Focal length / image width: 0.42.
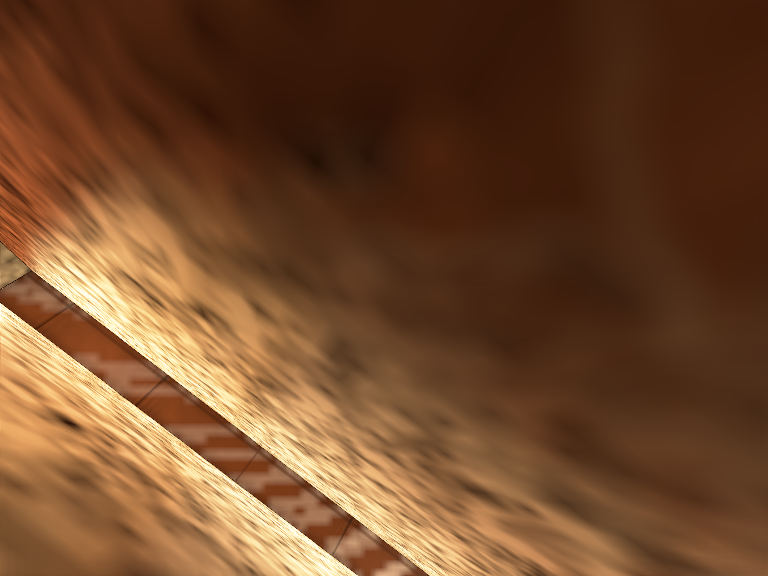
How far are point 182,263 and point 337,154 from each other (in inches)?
8.52

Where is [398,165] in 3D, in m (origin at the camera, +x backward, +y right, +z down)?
(-0.099, 0.004, -0.036)

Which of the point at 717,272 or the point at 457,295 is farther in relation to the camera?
the point at 457,295

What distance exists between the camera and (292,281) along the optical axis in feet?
0.615

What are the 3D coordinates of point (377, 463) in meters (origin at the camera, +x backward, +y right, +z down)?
(-0.401, -0.008, 0.206)

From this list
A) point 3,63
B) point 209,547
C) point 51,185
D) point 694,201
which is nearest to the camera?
point 694,201

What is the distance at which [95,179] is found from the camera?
0.790ft

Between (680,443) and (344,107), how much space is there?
0.505ft

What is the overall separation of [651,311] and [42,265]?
1.300 metres

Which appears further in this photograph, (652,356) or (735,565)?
(735,565)

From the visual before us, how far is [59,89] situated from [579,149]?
9.66 inches

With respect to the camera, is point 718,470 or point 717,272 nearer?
point 717,272

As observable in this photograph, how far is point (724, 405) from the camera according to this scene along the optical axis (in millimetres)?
97

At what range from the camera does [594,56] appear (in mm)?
61

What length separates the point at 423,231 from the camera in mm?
111

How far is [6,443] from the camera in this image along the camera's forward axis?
191mm

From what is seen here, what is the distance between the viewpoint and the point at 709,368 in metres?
0.091

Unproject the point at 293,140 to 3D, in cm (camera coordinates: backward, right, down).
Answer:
(-11.4, -3.0, -4.9)

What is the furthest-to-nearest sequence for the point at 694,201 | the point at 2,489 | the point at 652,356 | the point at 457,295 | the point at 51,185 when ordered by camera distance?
the point at 51,185 → the point at 2,489 → the point at 457,295 → the point at 652,356 → the point at 694,201

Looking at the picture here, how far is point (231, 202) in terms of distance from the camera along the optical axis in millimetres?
164

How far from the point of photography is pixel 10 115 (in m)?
0.242

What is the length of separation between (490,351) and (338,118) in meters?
0.101

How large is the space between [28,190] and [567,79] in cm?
53.6
